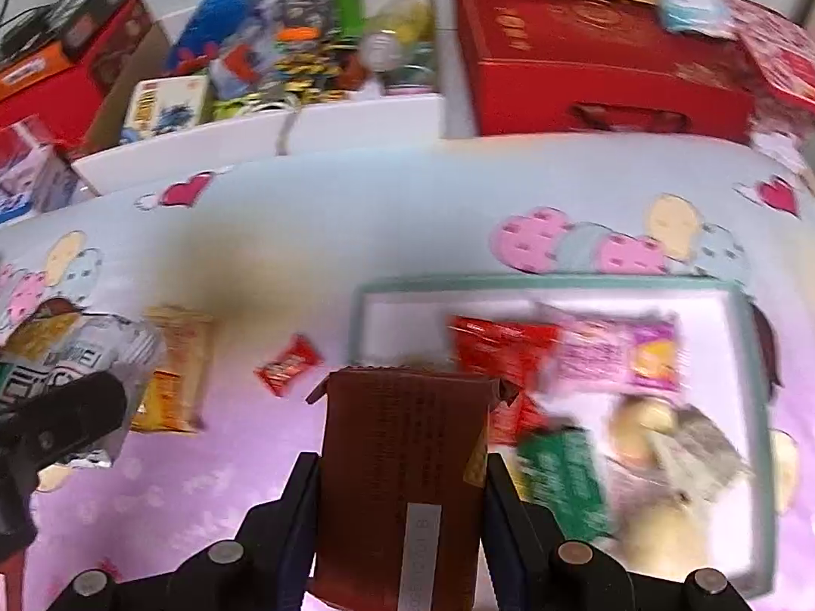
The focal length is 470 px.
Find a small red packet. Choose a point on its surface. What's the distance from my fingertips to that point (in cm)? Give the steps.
Where the fingertips would meet: at (397, 470), depth ≈ 12.9 cm
Small red packet: at (288, 366), depth ≈ 32.8 cm
Forward = object depth - fingertip depth = 32.8 - 12.9 = 19.9 cm
Right of the fingertips ≈ -7.6 cm
Down from the fingertips ≈ -1.9 cm
Total distance = √(forward² + right² + down²) = √(19.9² + (-7.6)² + (-1.9)²) = 21.4 cm
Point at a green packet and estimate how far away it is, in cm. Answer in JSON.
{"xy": [564, 479], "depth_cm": 24.6}
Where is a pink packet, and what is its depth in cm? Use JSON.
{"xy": [621, 355], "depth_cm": 26.4}
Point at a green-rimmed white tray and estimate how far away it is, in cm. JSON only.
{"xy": [379, 302], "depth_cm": 33.3}
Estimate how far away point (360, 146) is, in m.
0.40
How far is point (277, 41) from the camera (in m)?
0.48
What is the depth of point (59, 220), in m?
0.41
